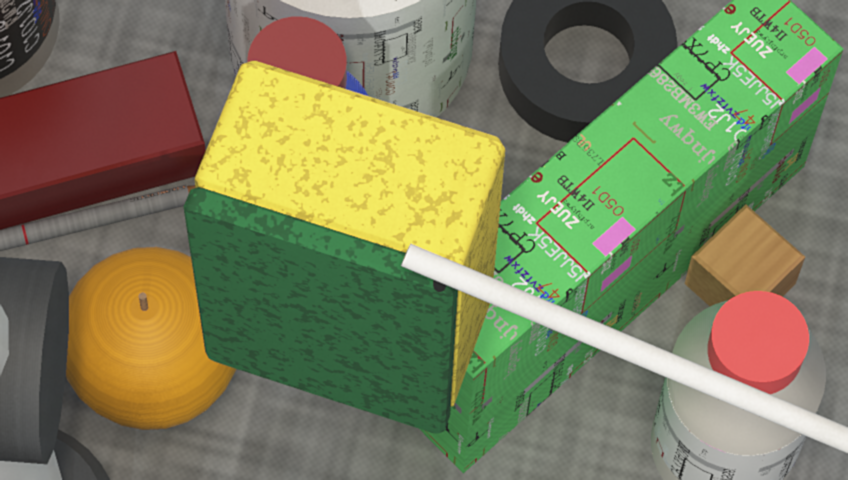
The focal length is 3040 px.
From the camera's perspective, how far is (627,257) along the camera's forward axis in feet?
3.192

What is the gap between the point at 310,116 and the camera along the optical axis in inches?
26.61

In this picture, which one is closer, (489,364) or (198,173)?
(198,173)

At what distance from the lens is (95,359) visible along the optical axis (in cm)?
98.7

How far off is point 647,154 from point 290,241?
320 millimetres

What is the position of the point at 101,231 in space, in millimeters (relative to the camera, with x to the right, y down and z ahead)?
(-112, -3, 1057)

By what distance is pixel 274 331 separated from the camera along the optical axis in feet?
2.363

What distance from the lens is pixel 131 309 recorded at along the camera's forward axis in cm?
98.6

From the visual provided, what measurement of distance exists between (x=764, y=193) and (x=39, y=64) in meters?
0.259

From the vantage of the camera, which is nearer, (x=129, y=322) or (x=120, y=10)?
(x=129, y=322)

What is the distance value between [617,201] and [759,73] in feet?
0.214

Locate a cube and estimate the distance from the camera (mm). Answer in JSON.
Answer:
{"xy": [743, 261], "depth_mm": 1028}

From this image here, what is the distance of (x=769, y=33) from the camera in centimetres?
98.5

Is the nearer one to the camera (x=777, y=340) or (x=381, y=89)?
(x=777, y=340)

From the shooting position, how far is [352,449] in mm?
1028

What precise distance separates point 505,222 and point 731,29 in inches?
3.97

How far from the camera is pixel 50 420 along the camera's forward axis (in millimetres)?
837

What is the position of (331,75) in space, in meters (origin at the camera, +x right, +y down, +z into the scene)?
(-0.028, -0.050, 0.918)
